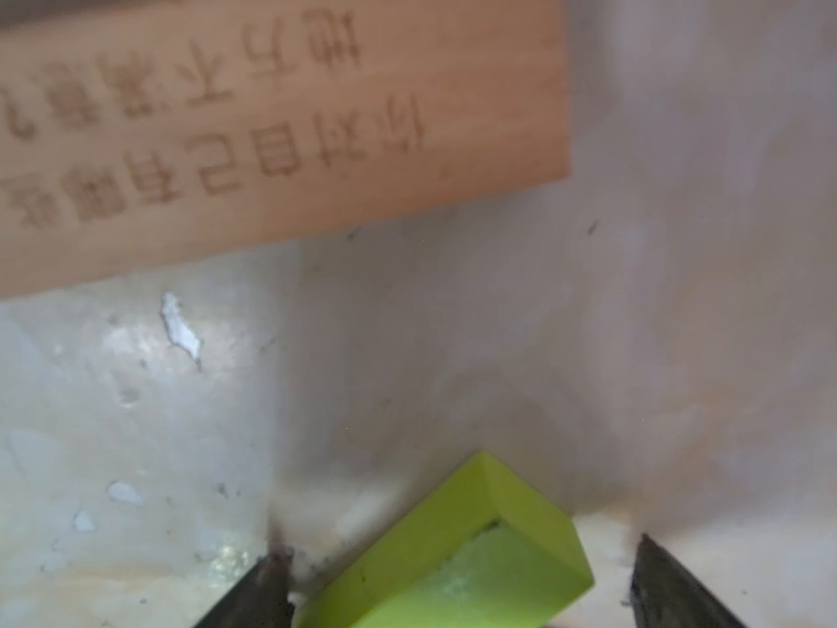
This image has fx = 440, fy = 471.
From the fingertips, the distance to the short green block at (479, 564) comes to two centimetres.
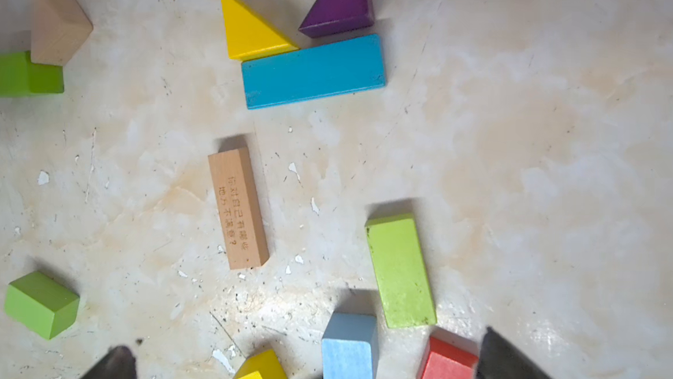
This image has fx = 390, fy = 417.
From the fingertips, the distance to the green bar at (393, 233) comes to fifteen centimetres.
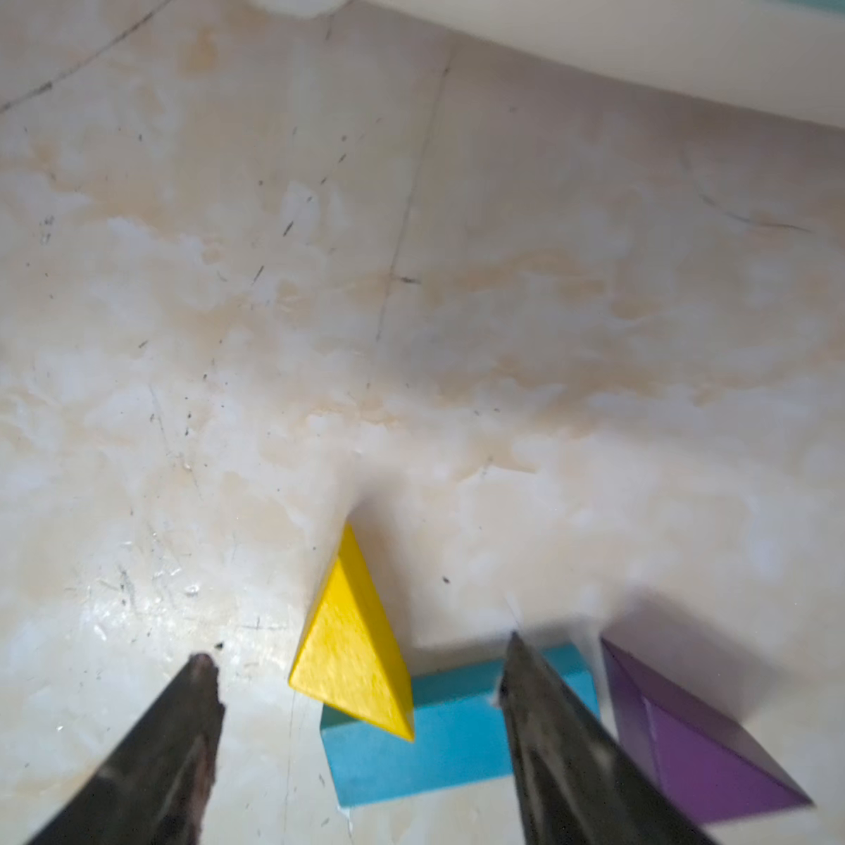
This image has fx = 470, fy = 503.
From the fingertips, the distance to the teal block at (384, 767) comes to nine centimetres.
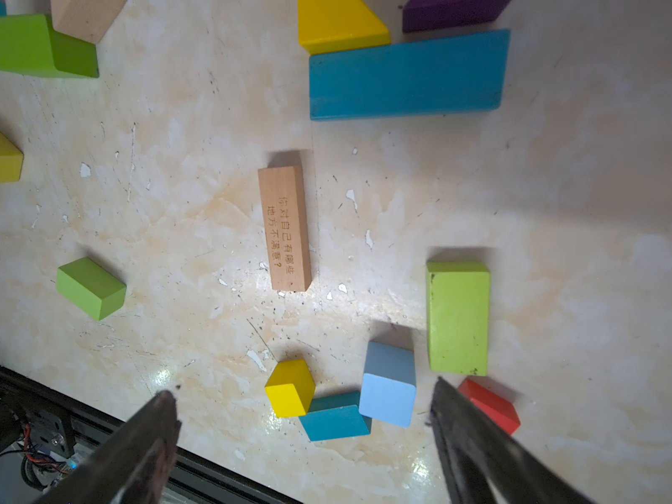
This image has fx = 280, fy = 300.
From the fingertips, the distance to the light blue cube at (388, 379) comes to nine centimetres.
